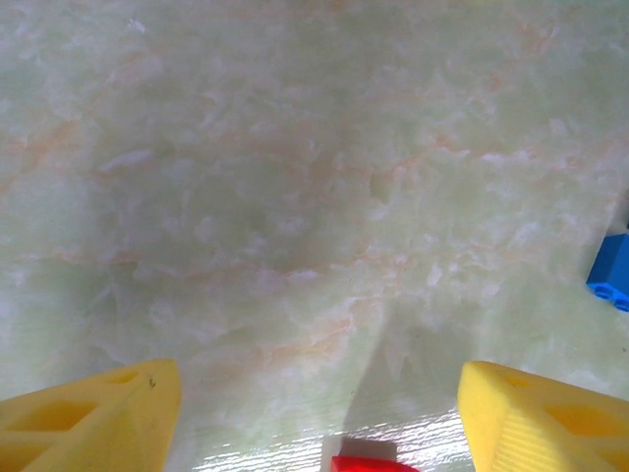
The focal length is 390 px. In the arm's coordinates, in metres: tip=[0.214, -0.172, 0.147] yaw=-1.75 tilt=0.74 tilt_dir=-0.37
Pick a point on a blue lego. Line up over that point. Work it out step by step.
Blue lego: at (607, 279)
Going straight down, the gripper lands at: (280, 333)
Error right in the image ~ 0.204 m
Error up in the image ~ 0.034 m
Image right, in the arm's axes = (cos(yaw), sin(yaw)) = (cos(-1.75), sin(-1.75)) = (-0.178, -0.984)
Image up, in the arm's axes = (-sin(yaw), cos(yaw)) = (0.984, -0.178)
Move = error right * image right + error up * image up = 0.204 * (-0.178, -0.984) + 0.034 * (0.984, -0.178) = (-0.003, -0.207) m
Goal = tip + move = (0.214, -0.172) + (-0.003, -0.207) = (0.211, -0.379) m
Distance to move = sqrt((-0.003)**2 + (-0.207)**2) = 0.207 m
Already lined up (within 0.02 m)? 0.207 >= 0.02, so no
